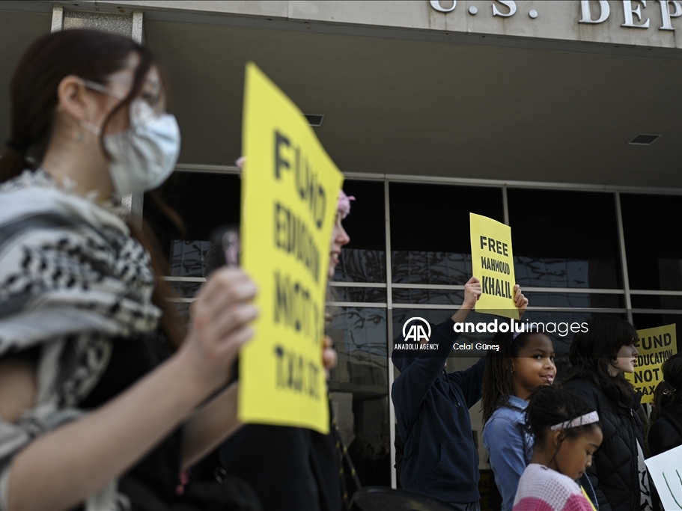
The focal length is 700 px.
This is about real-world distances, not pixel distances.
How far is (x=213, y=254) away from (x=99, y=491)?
1.11 metres

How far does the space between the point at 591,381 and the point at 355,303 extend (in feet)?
16.2

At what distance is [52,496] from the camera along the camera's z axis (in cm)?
99

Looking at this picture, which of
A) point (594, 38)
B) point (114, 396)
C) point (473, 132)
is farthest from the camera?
point (473, 132)

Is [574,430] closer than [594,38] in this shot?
Yes

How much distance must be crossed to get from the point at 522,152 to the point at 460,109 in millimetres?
1571

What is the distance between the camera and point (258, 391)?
1.01 meters

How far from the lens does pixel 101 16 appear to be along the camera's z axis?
220 inches

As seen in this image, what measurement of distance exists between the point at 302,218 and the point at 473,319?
780 centimetres

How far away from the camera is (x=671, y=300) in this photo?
31.8ft

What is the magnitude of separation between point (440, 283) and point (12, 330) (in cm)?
839

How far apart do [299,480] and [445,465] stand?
92.9 inches

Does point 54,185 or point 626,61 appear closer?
point 54,185

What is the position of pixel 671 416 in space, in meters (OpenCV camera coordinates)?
(2.17, 1.06, 4.65)

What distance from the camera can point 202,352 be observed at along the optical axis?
972 millimetres

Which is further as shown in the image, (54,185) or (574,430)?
(574,430)

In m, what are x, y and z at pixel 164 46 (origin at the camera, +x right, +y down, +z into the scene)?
(-1.57, -1.86, 6.20)

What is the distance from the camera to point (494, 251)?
167 inches

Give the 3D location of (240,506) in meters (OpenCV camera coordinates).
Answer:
(-0.18, 0.45, 1.26)

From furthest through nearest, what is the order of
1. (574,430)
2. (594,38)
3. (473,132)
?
(473,132) → (594,38) → (574,430)

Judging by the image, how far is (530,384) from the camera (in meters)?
4.19

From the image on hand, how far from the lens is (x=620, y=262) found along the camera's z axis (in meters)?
9.73

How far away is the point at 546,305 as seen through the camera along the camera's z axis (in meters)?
9.35
